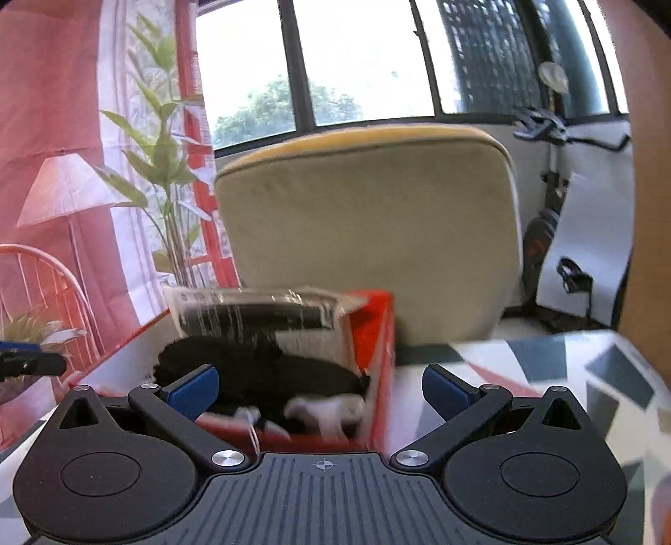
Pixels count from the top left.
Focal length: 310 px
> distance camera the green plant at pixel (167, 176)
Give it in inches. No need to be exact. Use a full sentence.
The green plant at pixel (167, 176) lies at roughly 27 in from the camera.
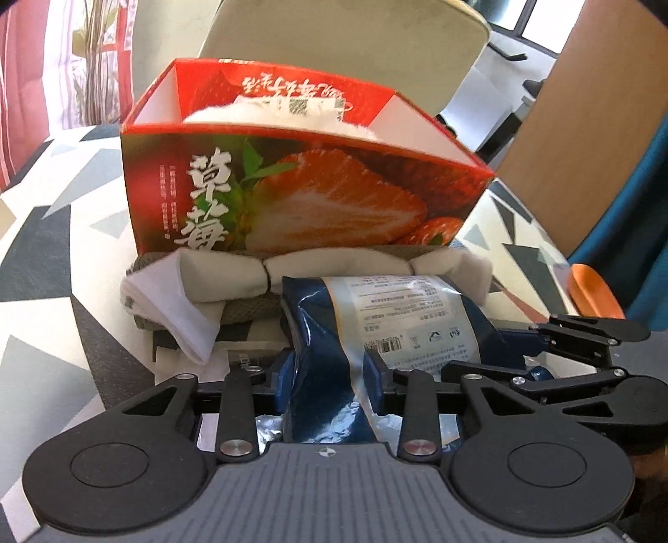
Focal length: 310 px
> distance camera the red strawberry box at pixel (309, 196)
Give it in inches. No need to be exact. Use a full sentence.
The red strawberry box at pixel (309, 196) lies at roughly 9 in from the camera.
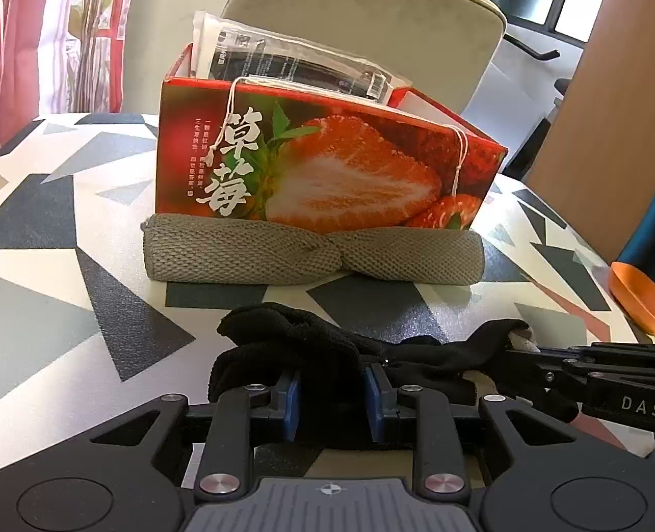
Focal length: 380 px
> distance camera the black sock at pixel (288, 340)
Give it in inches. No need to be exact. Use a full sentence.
The black sock at pixel (288, 340) lies at roughly 6 in from the camera.
